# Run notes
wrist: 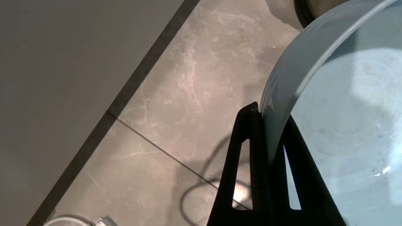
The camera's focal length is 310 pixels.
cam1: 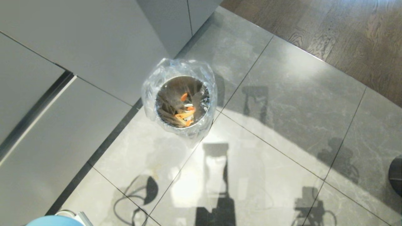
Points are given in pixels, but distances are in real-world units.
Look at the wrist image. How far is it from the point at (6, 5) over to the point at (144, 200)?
448 millimetres

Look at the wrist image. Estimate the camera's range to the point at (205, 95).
662 millimetres

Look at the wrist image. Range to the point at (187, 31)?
683 millimetres

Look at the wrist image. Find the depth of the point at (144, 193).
652 millimetres

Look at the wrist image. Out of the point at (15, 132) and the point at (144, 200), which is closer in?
the point at (15, 132)

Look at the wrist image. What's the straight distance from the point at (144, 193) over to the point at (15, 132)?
309 millimetres

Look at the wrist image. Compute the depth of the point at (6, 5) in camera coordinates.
299 millimetres

